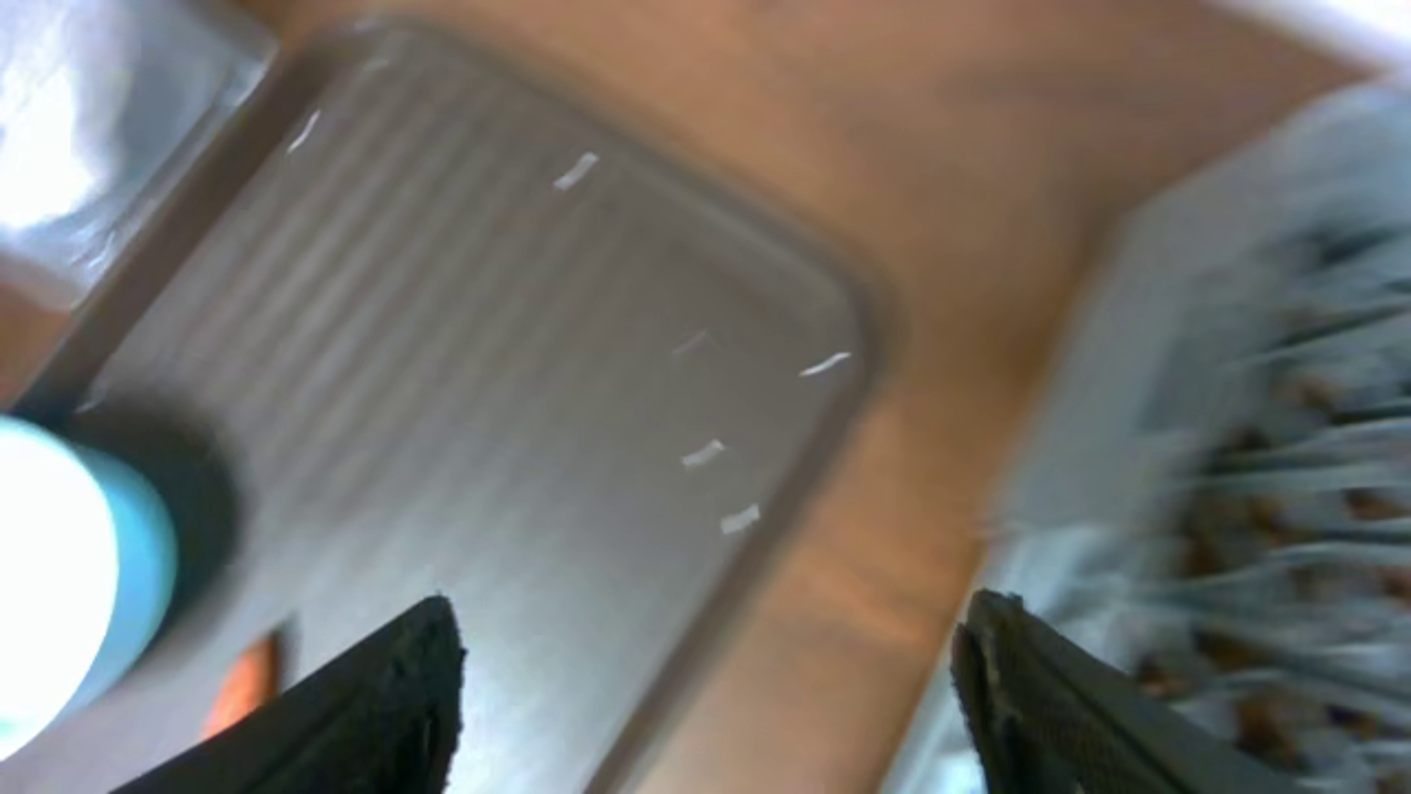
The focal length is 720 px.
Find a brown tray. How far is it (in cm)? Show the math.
Pixel: (468, 362)
Edge pixels: (77, 325), (690, 678)
Apparent size = √((690 − 77)² + (678 − 325)²) = 707 px
True size ≈ 29.7 cm
Distance from the camera = focal length × true size / apparent size = 720 × 29.7 / 707 = 30.2 cm
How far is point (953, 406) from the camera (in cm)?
30.1
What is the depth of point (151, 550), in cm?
27.7
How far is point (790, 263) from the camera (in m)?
0.31
